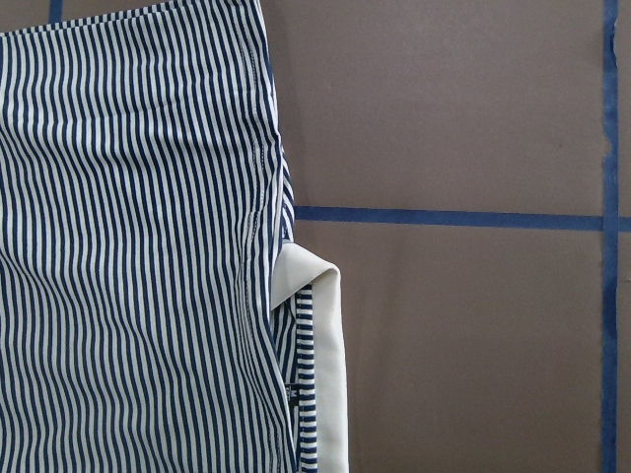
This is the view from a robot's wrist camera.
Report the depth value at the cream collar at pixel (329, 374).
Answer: Close to 29.8 cm.
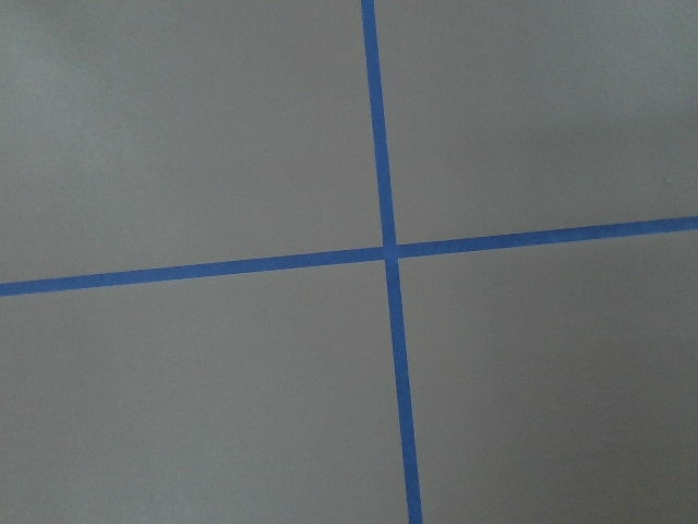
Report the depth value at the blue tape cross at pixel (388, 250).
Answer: Close to 38.1 cm.
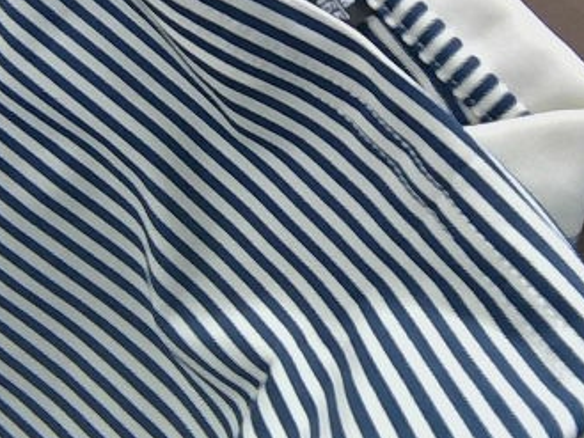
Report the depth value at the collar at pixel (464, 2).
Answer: Close to 21.7 cm.
